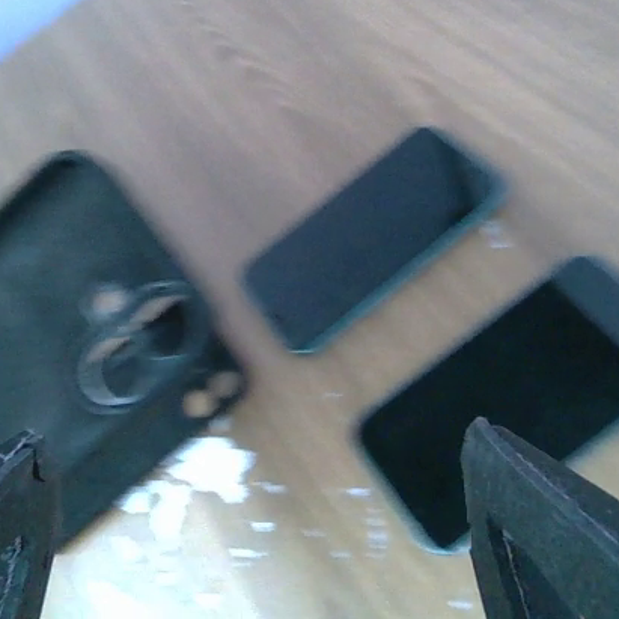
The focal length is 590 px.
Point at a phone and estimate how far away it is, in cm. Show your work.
Location: (582, 351)
Edges: (474, 336), (569, 457)
Size in the image = sqrt((569 - 474)^2 + (457 - 336)^2) = 154 px
True size ≈ 6.5 cm
Depth = focal length * true size / size in the image = 590 * 6.5 / 154 = 24.9 cm
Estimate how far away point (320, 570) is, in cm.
26.7
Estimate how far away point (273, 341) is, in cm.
32.8
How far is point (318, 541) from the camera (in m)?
0.273
